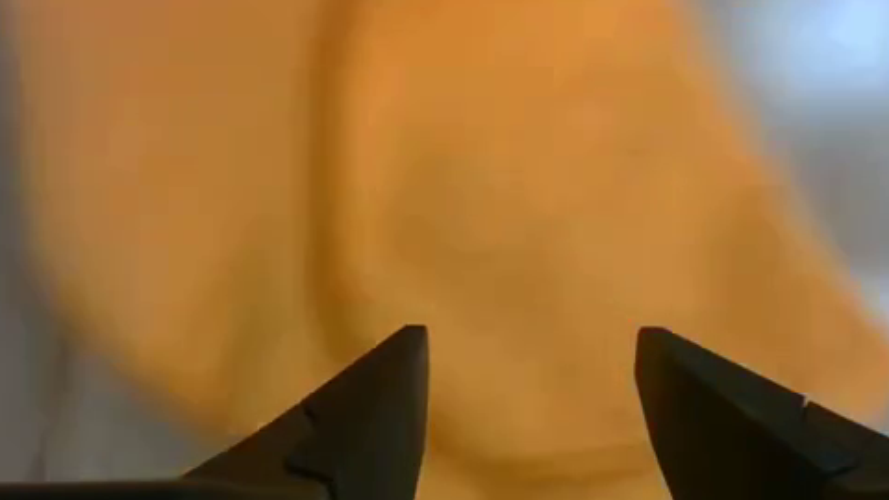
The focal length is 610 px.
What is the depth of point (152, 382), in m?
0.135
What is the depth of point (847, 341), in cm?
20.3
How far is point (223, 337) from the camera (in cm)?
14.2
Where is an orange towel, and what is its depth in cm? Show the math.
Position in the image: (386, 123)
Opposite edges: (36, 251), (826, 251)
Size in the image = 826 - 36 = 790 px
Physical size ≈ 23.2 cm
Depth = focal length · physical size / size in the image = 610 · 23.2 / 790 = 17.9 cm
